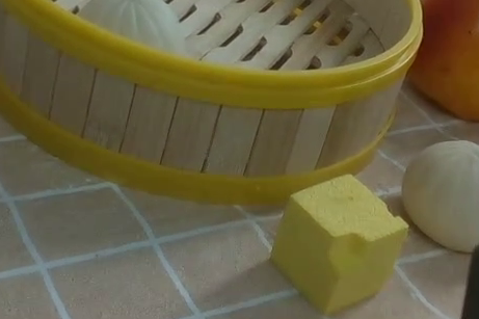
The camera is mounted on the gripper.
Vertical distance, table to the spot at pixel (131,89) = 4.5 cm
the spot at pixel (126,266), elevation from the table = 0.0 cm
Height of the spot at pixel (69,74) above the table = 4.0 cm
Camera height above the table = 24.8 cm
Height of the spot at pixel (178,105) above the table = 4.4 cm
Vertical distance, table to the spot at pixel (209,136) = 3.2 cm
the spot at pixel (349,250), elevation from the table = 2.6 cm
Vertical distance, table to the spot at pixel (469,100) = 1.7 cm
